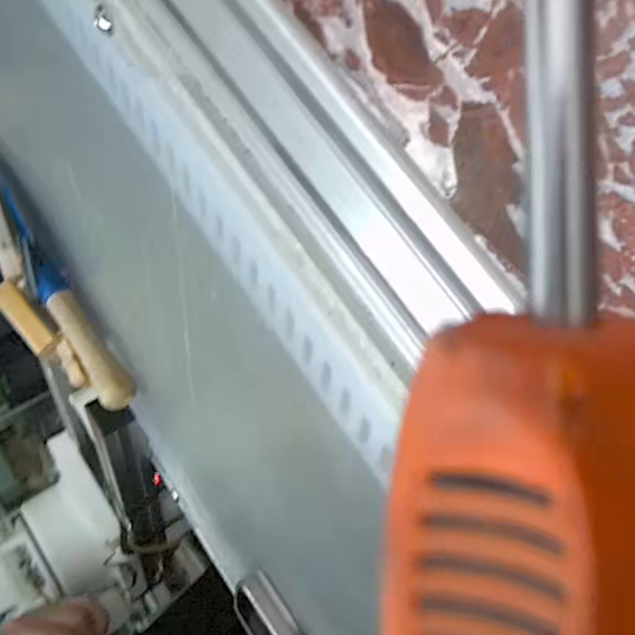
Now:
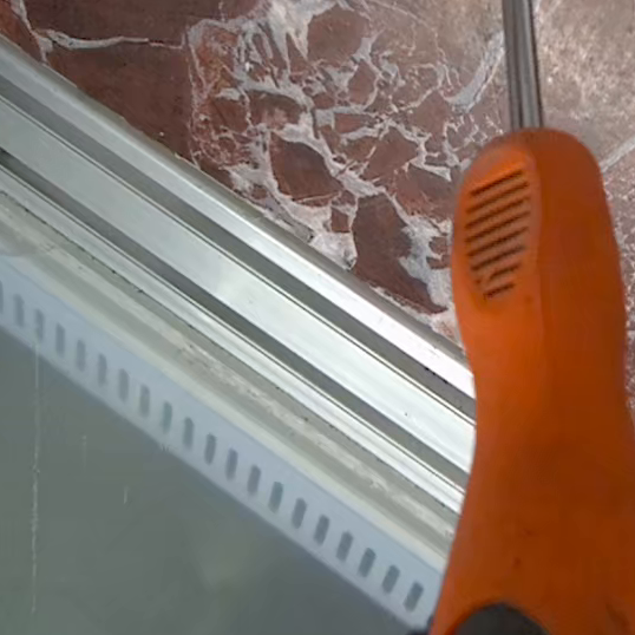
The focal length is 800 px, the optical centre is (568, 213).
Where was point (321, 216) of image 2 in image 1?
[418, 115]
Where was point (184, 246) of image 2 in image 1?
[282, 111]
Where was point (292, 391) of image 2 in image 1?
[383, 323]
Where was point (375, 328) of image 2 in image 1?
[473, 287]
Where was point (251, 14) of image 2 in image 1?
out of view
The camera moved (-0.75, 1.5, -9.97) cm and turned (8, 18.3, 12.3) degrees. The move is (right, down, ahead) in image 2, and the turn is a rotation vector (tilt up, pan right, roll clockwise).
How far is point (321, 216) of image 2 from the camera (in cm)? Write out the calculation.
In image 1: (418, 115)
Lens distortion: small
Without the rotation = (418, 115) rotated by (-8, -18.3, -12.3) degrees = (121, 290)
Shift in x = 121 − 321 = -200 px
Pixels from centre = 121 − 568 = -447 px
Depth = (focal length × move right − pixels from centre × move ahead) / shift = (800 × (-0.75) − (-447) × (-9.97)) / (-200) = (-600 − 4456.59) / (-200) = -5056.59 / (-200) = 25.3 cm
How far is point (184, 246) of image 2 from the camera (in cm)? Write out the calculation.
In image 1: (282, 111)
Lens distortion: small, but non-square pixels can throw off triangulation
Depth ≈ 28.1 cm
